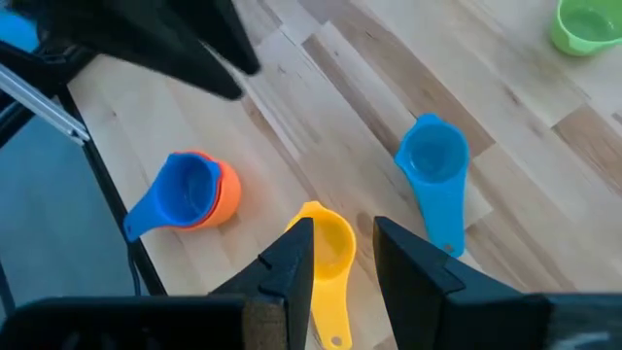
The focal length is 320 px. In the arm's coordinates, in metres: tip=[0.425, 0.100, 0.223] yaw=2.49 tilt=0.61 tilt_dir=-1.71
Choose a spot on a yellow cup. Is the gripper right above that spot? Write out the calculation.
Yellow cup: pixel (333, 233)
Where the gripper would land: (400, 230)
Gap right in the image ≈ -0.063 m
Gap up in the image ≈ -0.004 m
Image right, in the arm's axes = (cos(yaw), sin(yaw)) = (cos(2.49), sin(2.49)) = (-0.795, 0.606)
Image up, in the arm's axes = (-sin(yaw), cos(yaw)) = (-0.606, -0.795)
Move = gap right × image right + gap up × image up = -0.063 × (-0.795, 0.606) + (-0.004) × (-0.606, -0.795) = (0.053, -0.035) m
Goal = tip + move = (0.425, 0.100) + (0.053, -0.035) = (0.478, 0.065) m
Length of the move = √(0.053² + (-0.035)²) = 0.064 m
Lined up (within 0.02 m)? 0.064 ≥ 0.02, so no
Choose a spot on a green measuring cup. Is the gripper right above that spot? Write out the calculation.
Green measuring cup: pixel (586, 30)
Where the gripper would land: (400, 230)
Gap right in the image ≈ 0.180 m
Gap up in the image ≈ 0.189 m
Image right, in the arm's axes = (cos(yaw), sin(yaw)) = (cos(2.49), sin(2.49)) = (-0.795, 0.606)
Image up, in the arm's axes = (-sin(yaw), cos(yaw)) = (-0.606, -0.795)
Move = gap right × image right + gap up × image up = 0.180 × (-0.795, 0.606) + 0.189 × (-0.606, -0.795) = (-0.258, -0.041) m
Goal = tip + move = (0.425, 0.100) + (-0.258, -0.041) = (0.167, 0.059) m
Length of the move = √((-0.258)² + (-0.041)²) = 0.261 m
Lined up (within 0.02 m)? 0.261 ≥ 0.02, so no
